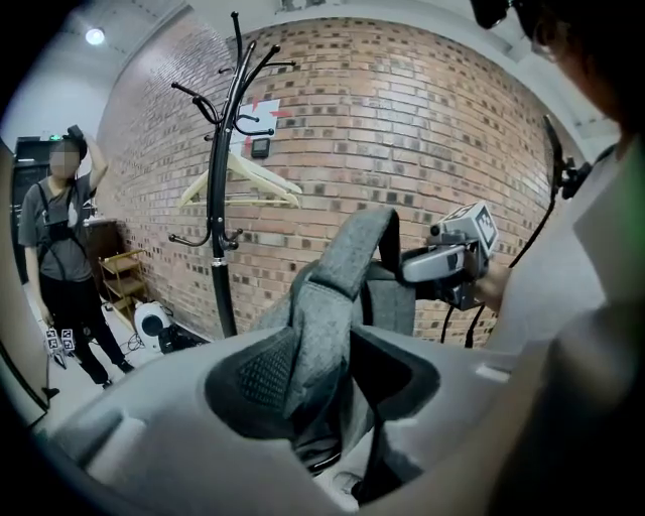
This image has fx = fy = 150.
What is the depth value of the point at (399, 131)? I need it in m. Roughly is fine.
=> 0.49
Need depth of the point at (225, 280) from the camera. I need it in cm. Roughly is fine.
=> 41
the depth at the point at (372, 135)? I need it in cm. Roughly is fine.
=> 52
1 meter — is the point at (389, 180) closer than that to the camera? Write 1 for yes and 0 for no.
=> 1
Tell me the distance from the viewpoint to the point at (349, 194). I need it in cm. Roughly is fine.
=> 59
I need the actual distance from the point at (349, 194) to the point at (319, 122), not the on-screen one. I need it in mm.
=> 348
